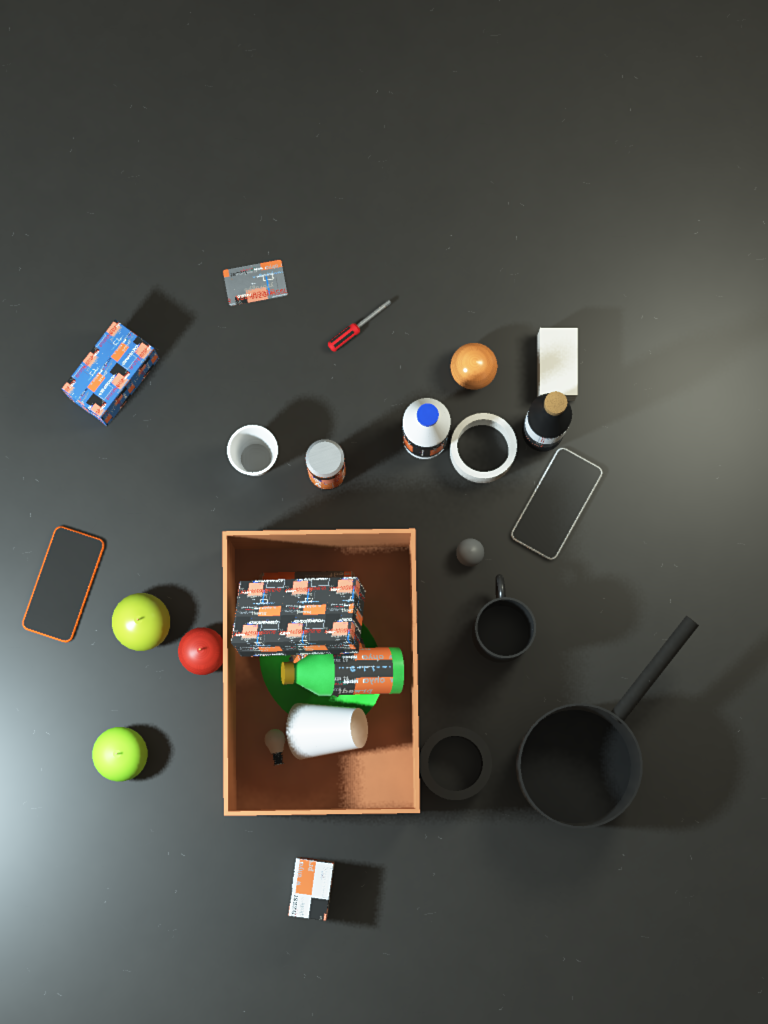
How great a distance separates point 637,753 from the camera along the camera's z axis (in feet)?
9.58

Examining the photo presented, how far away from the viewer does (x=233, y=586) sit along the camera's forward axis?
298.8 centimetres

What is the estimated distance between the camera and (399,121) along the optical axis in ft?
10.23

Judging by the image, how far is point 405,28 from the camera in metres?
3.13

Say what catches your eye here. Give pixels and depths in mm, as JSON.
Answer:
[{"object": "can", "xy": [325, 464], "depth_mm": 2916}, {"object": "pot", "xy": [589, 752], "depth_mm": 2995}]

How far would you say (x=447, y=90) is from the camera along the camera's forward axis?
312.3cm

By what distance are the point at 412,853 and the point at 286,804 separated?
190 millimetres

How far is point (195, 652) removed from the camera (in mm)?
2955

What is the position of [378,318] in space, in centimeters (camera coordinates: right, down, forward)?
(-0.8, -28.0, 307.9)

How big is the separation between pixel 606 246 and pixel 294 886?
1021 millimetres

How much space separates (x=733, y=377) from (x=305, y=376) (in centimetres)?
61.8

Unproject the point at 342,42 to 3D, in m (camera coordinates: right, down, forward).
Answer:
(-0.061, -0.692, 3.132)

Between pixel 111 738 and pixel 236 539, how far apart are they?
1.071ft

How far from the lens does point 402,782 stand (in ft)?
9.81

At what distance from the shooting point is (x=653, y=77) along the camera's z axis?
123.09 inches
